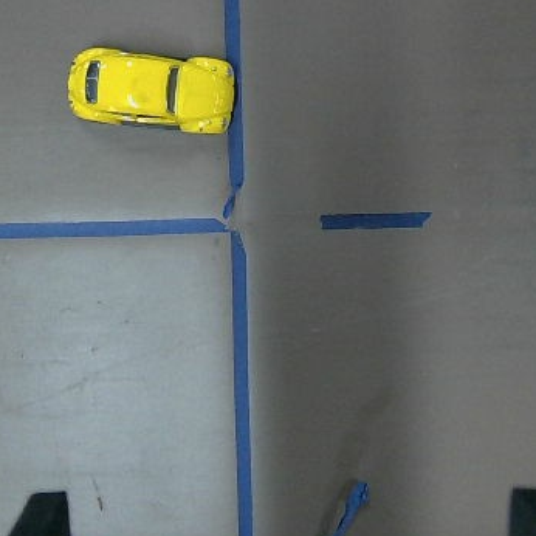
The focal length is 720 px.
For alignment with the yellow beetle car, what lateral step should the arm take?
left 8.6 cm
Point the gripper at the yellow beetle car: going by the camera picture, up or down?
up
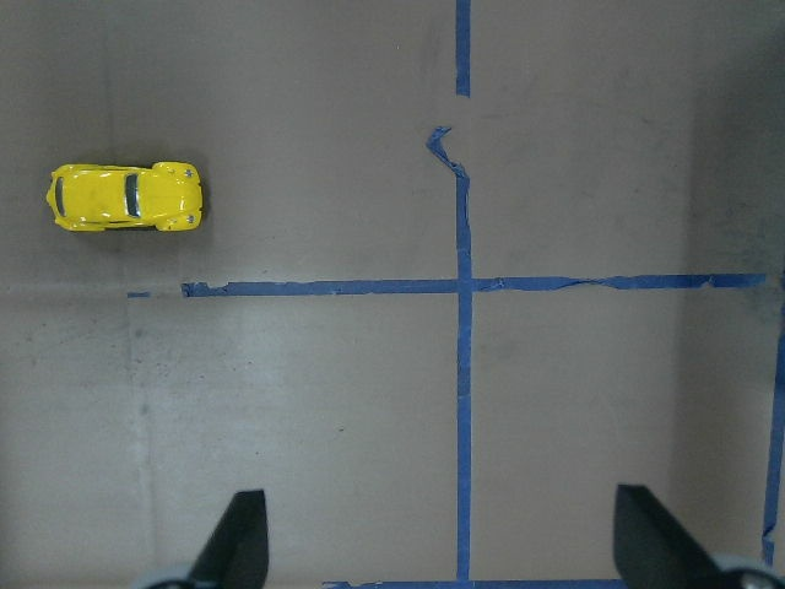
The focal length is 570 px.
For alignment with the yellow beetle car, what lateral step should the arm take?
left 21.5 cm
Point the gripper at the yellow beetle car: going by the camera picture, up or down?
up
